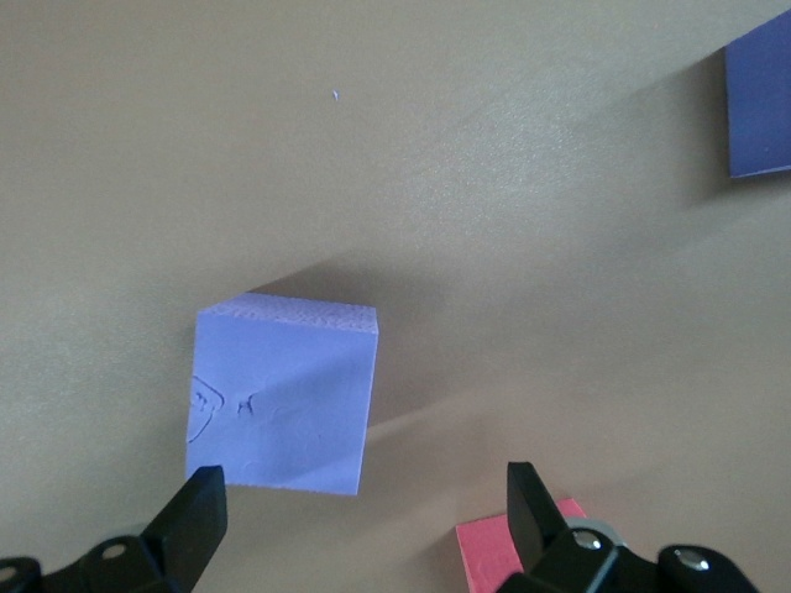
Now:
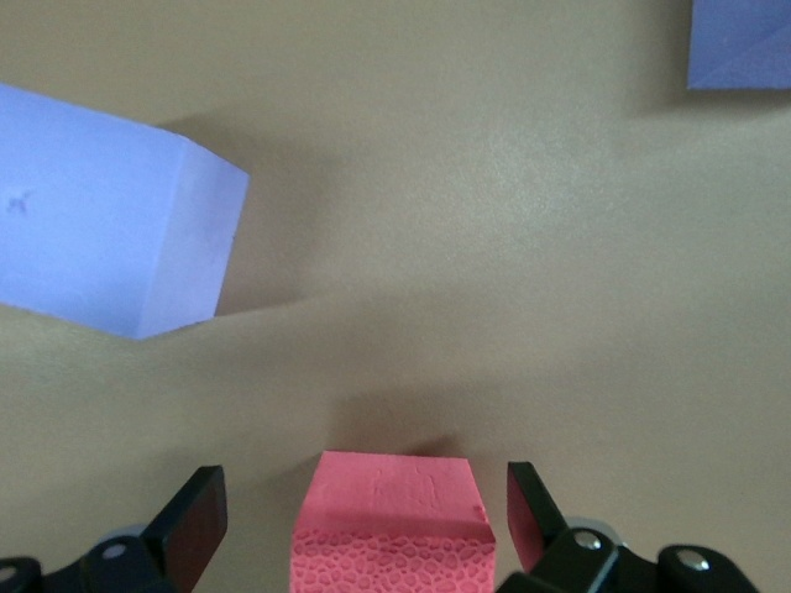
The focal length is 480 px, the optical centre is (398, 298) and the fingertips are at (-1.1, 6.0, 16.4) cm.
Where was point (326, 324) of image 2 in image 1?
[452, 419]
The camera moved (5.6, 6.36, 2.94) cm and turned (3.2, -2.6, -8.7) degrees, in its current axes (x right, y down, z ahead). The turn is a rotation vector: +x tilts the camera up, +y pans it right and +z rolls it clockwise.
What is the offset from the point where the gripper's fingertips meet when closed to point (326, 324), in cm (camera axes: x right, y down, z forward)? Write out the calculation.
In image 1: (452, 419)
Lens distortion: small
Without the rotation = (452, 419) rotated by (-3.2, 2.6, 8.7) degrees = (454, 457)
Disparity in y = 457 - 324 = 133 px
Pixels from centre = 457 - 298 = 159 px
Depth = (focal length * move down - pixels from centre * move ahead) / disparity = (480 * 6.36 - 159 * 2.94) / 133 = (3052.8 - 467.46) / 133 = 2585.34 / 133 = 19.4 cm
Right of the camera = (x - centre x) * depth / focal length = (326 - 398) * 19.4 / 480 = -2.9 cm
Down from the camera = (y - centre y) * depth / focal length = (324 - 298) * 19.4 / 480 = 1.1 cm
From the fingertips = (right, down, depth) - fingertips = (-2.9, 1.1, 19.4) - (-1.1, 6.0, 16.4) = (-1.8, -4.9, 3.0) cm
Between the fingers? no
